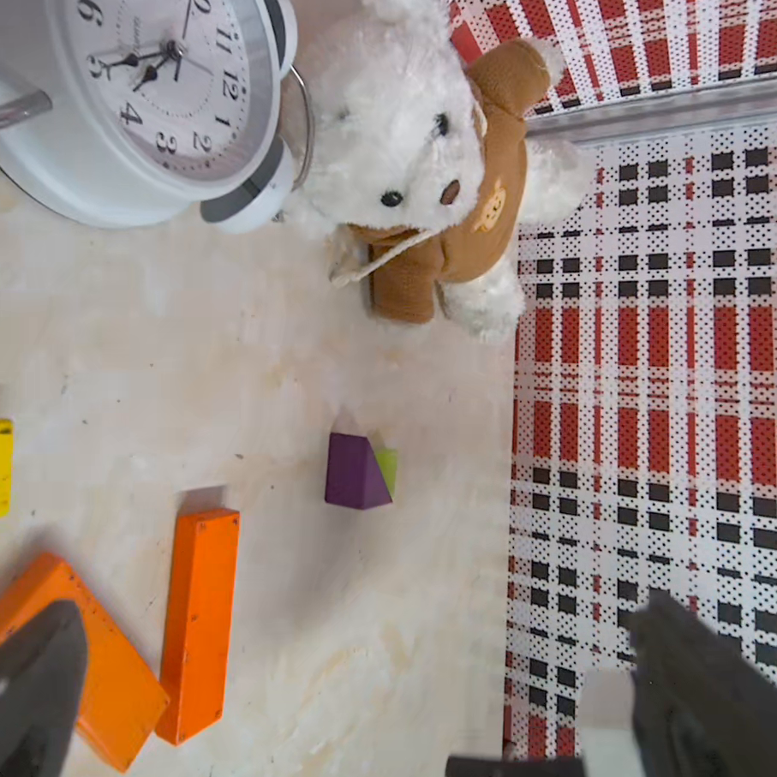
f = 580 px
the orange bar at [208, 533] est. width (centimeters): 3.1
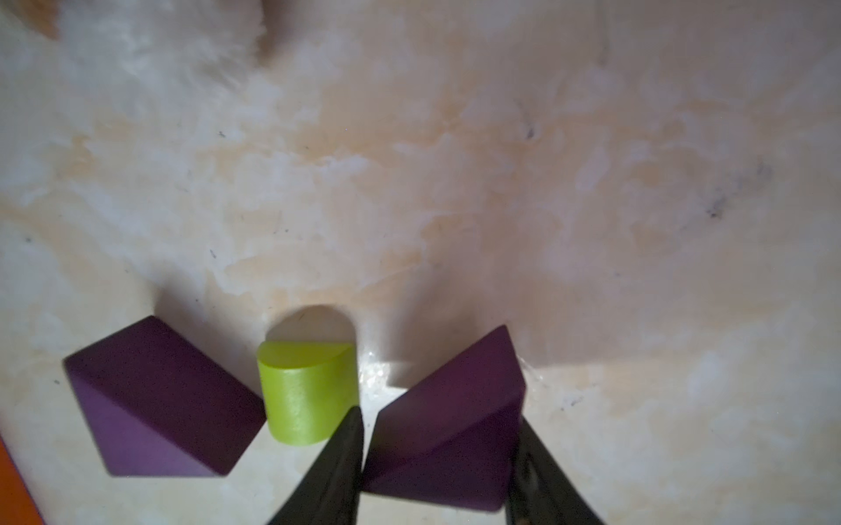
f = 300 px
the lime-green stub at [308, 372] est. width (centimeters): 3.3
